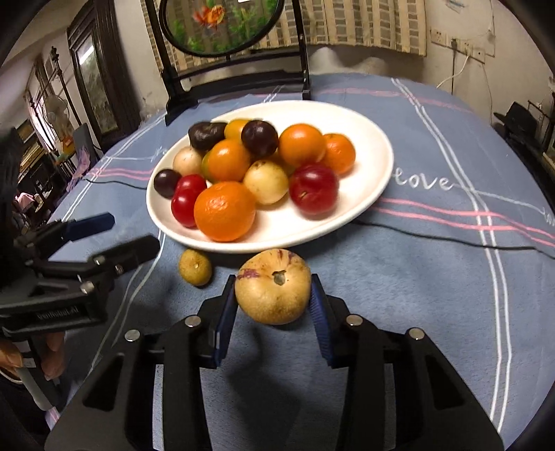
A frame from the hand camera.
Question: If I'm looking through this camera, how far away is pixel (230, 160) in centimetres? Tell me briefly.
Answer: 15.3 centimeters from the camera.

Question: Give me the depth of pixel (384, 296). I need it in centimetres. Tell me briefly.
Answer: 12.0 centimeters, roughly.

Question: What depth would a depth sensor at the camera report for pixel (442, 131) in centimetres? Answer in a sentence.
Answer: It's about 22.5 centimeters away.

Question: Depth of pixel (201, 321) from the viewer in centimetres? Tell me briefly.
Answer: About 7.6 centimeters from the camera.

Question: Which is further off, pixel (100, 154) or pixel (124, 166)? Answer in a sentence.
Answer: Pixel (100, 154) sits farther back.

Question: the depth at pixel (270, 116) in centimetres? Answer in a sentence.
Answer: The depth is 28.1 centimeters.

